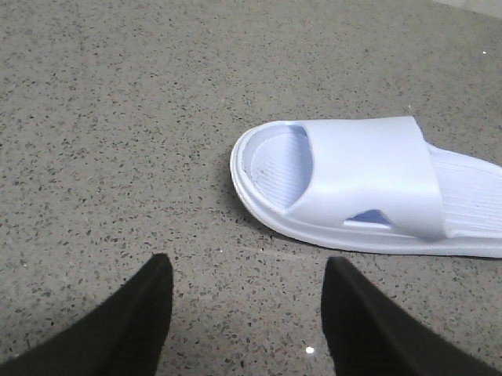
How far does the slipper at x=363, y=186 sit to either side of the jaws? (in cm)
right: 6.9 cm
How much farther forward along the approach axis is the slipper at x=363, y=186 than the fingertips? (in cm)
11.5 cm
